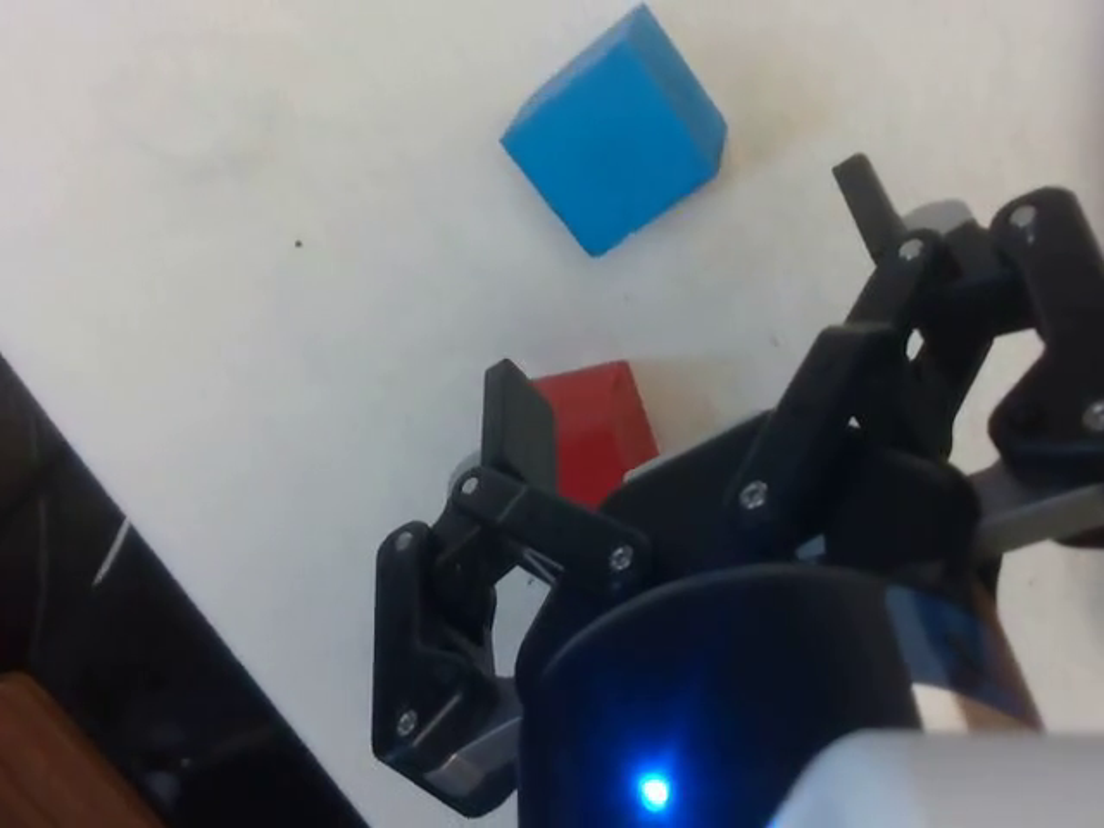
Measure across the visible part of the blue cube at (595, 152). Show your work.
Actual span ≈ 6.3 cm
Endpoints: (540, 194), (694, 78)
Apparent span = √((694 − 540)² + (194 − 78)²) = 193 px
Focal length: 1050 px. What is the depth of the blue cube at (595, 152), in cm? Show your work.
Depth = focal length × actual span / apparent span = 1050 × 6.3 / 193 = 34.3 cm
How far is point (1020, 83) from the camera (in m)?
0.34
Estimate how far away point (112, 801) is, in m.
0.71
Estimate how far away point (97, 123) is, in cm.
40.4
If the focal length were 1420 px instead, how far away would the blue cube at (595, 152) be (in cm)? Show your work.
Depth = focal length × actual span / apparent span = 1420 × 6.3 / 193 = 46.4 cm
